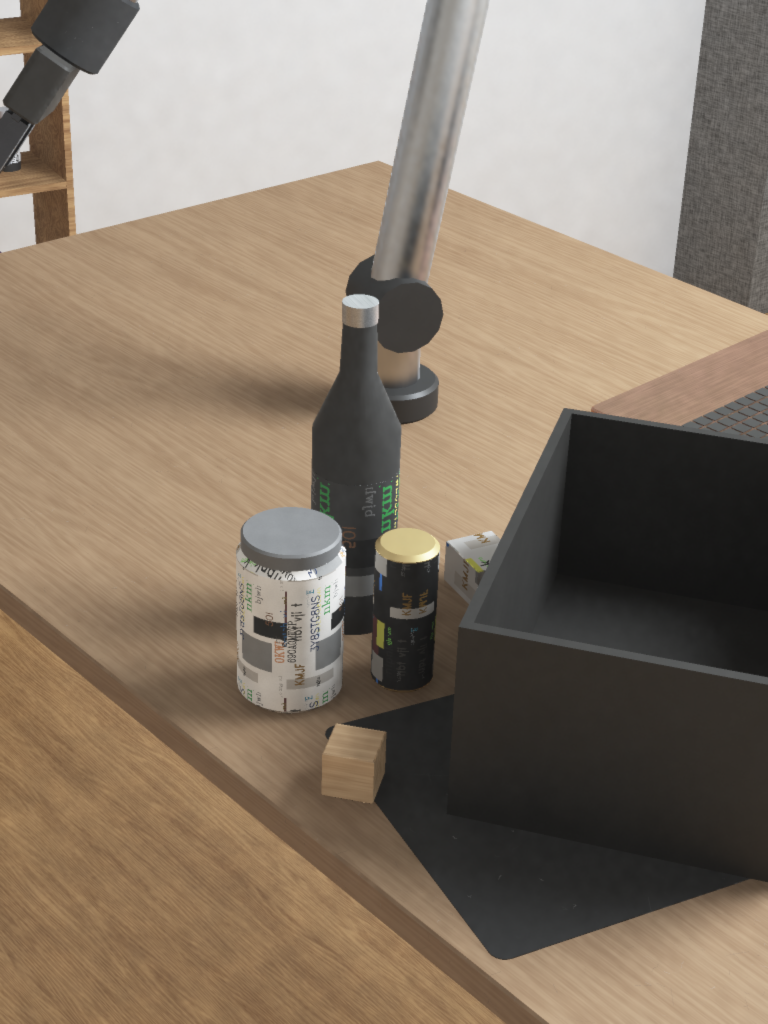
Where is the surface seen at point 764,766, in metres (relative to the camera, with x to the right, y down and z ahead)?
(0.268, 0.179, 1.254)

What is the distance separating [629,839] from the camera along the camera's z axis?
1.32 metres

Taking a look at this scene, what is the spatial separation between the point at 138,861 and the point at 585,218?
7.809ft

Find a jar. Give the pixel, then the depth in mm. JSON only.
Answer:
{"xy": [290, 609], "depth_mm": 1407}

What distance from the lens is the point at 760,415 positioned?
6.410ft

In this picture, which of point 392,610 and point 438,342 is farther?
point 438,342

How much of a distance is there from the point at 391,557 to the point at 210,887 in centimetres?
135.1

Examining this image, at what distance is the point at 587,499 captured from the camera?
1.62m

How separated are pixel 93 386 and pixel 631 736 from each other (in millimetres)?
927

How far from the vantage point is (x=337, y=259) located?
235.5cm

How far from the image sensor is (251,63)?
12.613 feet

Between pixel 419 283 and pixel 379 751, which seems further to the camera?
pixel 419 283

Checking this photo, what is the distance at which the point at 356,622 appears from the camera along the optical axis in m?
1.56

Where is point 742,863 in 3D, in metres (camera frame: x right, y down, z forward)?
(0.262, 0.257, 1.298)

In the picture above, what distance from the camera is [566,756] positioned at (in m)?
1.30

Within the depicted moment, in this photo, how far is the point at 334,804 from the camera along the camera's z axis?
136.3 centimetres

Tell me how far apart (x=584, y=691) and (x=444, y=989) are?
132.9 centimetres

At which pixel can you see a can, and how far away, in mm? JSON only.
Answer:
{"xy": [404, 609], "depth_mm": 1449}

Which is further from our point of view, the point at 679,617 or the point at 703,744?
the point at 679,617
